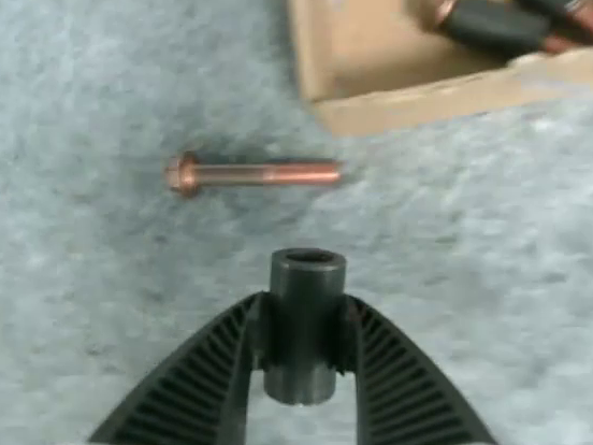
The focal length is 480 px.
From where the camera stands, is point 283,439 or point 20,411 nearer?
point 283,439

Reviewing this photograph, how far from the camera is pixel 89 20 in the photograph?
24.4cm

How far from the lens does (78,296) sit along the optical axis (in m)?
0.23

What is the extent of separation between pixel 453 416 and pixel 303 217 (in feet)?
0.43

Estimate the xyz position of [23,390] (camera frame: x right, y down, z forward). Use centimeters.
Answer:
(-12.8, 7.9, 23.8)

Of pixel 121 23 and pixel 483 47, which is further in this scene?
pixel 121 23

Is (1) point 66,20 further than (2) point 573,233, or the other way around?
(1) point 66,20

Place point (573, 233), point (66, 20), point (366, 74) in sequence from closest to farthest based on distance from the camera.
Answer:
point (573, 233) < point (366, 74) < point (66, 20)

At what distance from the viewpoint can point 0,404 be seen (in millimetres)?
241

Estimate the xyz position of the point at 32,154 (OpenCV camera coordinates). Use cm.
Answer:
(-12.9, -3.3, 24.7)

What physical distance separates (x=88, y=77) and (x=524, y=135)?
201 mm

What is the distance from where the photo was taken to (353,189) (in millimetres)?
201

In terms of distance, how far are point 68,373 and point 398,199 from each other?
0.17 m

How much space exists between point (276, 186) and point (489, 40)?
0.334 ft

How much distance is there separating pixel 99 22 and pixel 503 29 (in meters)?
0.19

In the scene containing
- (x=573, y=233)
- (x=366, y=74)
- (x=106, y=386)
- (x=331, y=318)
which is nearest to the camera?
(x=331, y=318)

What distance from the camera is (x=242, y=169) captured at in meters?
0.21

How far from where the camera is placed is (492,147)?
7.37 inches

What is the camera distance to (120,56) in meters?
0.24

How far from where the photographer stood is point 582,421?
171 mm

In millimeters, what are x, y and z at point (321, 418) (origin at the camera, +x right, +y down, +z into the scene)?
(10, 80, 198)

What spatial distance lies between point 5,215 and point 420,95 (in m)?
0.21

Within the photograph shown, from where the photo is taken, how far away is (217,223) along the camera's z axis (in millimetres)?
217
